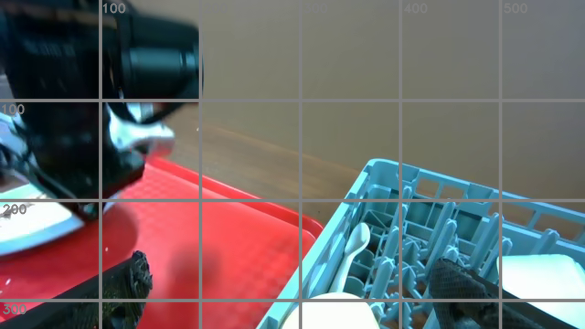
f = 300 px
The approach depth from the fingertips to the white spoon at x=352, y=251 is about 19.7 centimetres.
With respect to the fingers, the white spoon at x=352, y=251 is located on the right.
